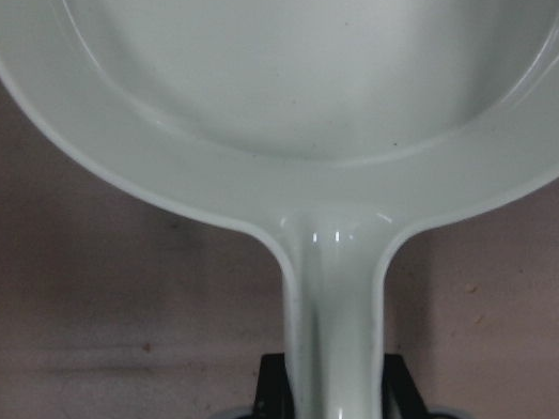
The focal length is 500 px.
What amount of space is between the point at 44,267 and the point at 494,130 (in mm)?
191

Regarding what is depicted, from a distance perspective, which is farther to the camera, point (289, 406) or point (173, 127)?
point (173, 127)

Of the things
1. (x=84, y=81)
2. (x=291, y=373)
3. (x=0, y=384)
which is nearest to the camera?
(x=291, y=373)

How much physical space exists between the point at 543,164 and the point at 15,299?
0.684ft

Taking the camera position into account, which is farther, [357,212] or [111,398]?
[111,398]

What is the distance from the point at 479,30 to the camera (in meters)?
0.192

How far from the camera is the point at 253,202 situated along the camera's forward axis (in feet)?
0.517

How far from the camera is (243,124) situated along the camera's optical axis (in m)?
0.200

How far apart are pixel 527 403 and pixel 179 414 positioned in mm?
158

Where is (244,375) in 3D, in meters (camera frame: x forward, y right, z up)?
(0.221, -0.016, -0.074)

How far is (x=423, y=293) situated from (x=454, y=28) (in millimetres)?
110

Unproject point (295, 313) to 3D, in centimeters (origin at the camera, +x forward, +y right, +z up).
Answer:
(13.8, 0.4, -2.9)

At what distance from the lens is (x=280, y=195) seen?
165mm

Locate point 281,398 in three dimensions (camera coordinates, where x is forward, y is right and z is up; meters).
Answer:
(0.136, 0.001, -0.051)

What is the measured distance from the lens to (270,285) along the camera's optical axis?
214 mm

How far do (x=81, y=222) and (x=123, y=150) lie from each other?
0.224 feet

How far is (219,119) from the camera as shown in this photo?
0.655ft

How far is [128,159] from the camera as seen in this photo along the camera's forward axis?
0.151m

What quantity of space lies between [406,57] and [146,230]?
127 millimetres

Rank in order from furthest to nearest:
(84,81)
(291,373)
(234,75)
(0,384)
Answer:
(0,384) > (234,75) > (84,81) > (291,373)

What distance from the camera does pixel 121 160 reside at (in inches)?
5.79

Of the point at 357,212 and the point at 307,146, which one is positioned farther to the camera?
the point at 307,146

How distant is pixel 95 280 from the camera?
21.4 cm
